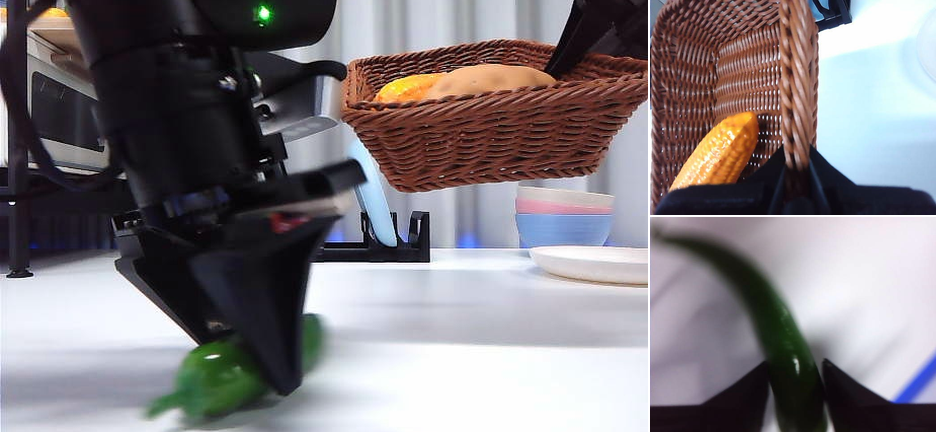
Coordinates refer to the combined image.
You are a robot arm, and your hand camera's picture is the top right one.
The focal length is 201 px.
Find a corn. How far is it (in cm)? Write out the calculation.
Location: (721, 152)
Endpoints: (699, 143), (740, 173)
Size in pixels = sqrt((740 - 699)**2 + (173 - 143)**2) = 51 px
Real size ~ 4.4 cm
Distance = focal length * real size / size in pixels = 201 * 4.4 / 51 = 17.3 cm
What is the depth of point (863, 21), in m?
0.417
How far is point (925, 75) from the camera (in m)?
0.306
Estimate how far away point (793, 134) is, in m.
0.102
